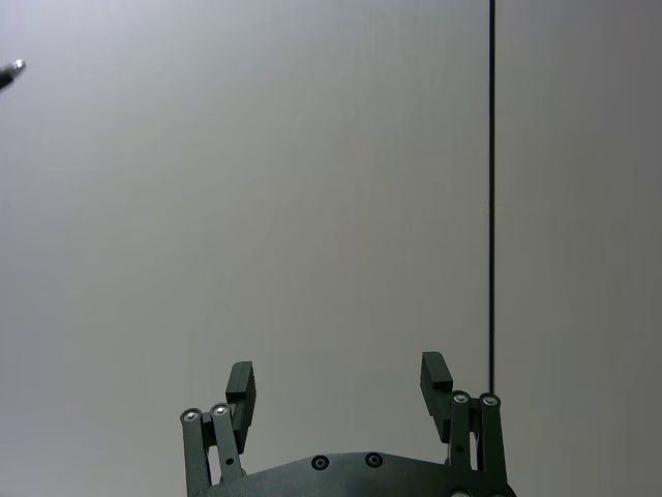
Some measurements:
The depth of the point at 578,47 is 306 mm.
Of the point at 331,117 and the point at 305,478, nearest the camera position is the point at 305,478.
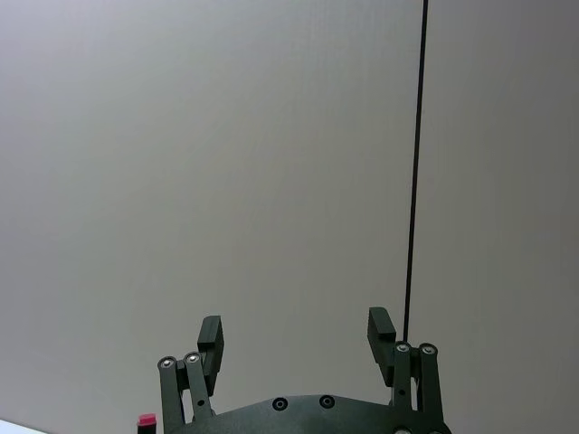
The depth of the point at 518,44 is 308 mm.
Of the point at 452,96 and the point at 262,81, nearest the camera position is the point at 452,96.
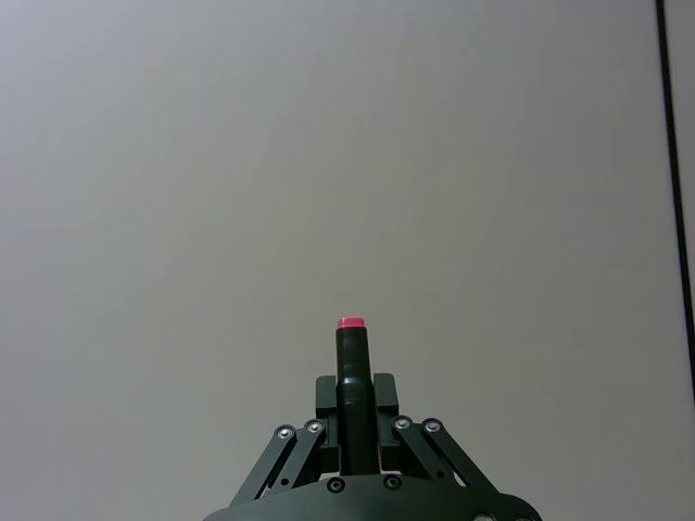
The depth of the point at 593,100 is 228 mm.
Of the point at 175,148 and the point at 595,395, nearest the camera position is the point at 595,395.
